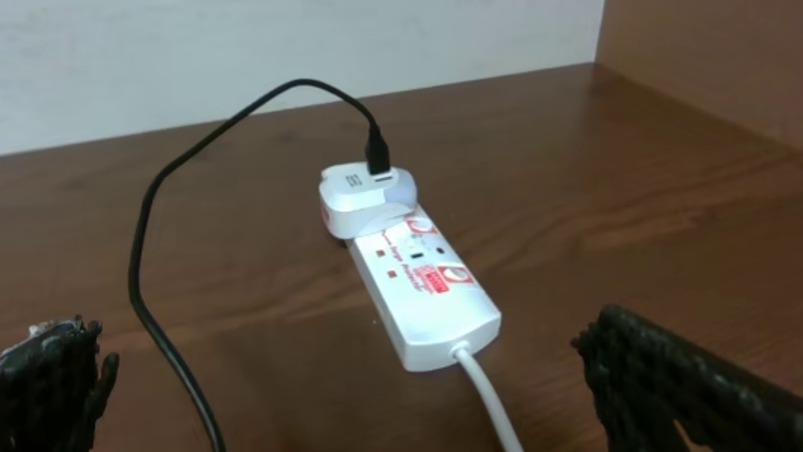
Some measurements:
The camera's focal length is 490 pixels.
Operator: Do I correct left or right to get aligned with the white adapter located at (367, 200)?
(A) left
(B) right
Robot: B
Operator: Along the line the hand is pointing, how far ahead of the fingertips does the white adapter located at (367, 200) lie?
(A) 123 mm
(B) 64 mm
(C) 34 mm
(D) 234 mm
Robot: D
